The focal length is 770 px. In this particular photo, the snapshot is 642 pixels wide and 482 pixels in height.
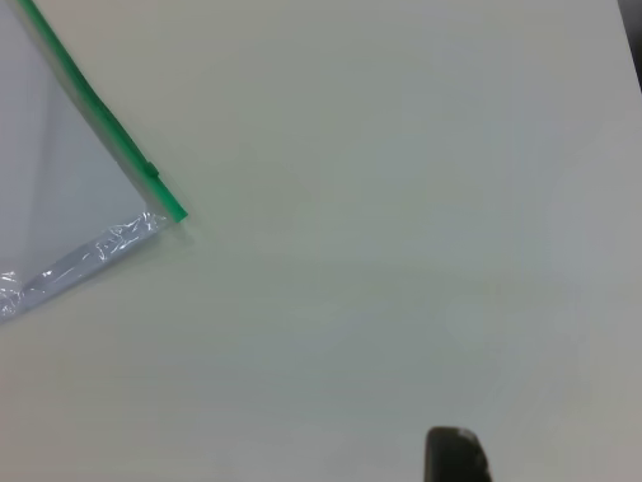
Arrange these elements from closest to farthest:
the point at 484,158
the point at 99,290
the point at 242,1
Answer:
the point at 99,290 → the point at 484,158 → the point at 242,1

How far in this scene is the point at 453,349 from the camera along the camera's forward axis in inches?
19.66

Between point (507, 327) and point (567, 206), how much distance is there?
11.4cm

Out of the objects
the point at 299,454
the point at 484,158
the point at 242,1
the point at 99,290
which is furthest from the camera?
the point at 242,1

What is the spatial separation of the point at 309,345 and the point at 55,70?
0.307 meters

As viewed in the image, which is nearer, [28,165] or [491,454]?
[491,454]

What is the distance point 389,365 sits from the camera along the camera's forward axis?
0.491 meters

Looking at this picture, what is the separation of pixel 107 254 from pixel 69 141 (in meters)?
0.105

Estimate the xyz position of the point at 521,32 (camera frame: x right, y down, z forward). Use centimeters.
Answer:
(16.9, -17.5, 66.4)

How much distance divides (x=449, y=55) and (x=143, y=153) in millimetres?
262

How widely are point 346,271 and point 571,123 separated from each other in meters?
0.225

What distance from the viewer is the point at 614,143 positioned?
602 millimetres

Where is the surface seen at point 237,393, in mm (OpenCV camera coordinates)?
(-52, 95, 476)

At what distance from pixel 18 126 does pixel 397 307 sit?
312 mm

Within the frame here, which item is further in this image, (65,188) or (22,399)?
(65,188)

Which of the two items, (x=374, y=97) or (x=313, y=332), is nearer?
(x=313, y=332)

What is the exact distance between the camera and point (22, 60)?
618 millimetres

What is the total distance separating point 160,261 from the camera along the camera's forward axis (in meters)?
0.525

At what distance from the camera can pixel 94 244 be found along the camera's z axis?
0.530 meters

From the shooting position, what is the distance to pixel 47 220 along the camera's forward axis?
1.767ft

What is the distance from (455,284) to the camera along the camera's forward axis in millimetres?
526

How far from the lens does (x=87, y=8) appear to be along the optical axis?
2.142 ft

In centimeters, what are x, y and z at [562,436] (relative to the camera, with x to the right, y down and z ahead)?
(14.7, 11.9, 47.1)
